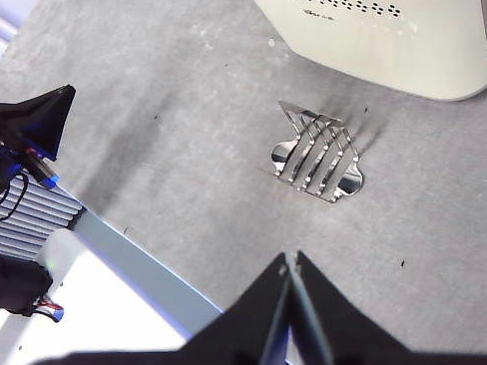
The gripper is lined up with the toaster near x=393, y=20 once it moves 7.4 cm right and 6.0 cm up.
The side-to-side move that centers the gripper on the rack near x=318, y=151 is 2.9 cm right.
The rack near x=318, y=151 lies ahead of the gripper tips, along the gripper axis, by 35.0 cm.
